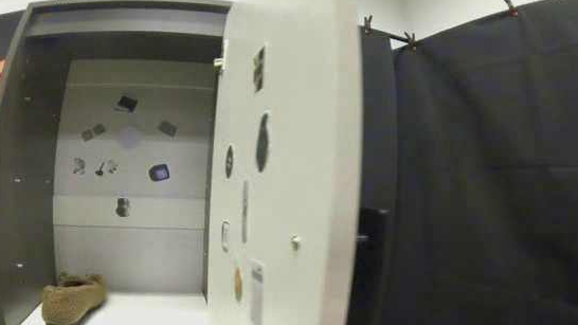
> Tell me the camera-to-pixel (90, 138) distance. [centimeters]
66.2 cm
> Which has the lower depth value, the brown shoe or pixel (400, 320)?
the brown shoe
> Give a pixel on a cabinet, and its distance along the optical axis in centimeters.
(14, 195), 41.8 cm
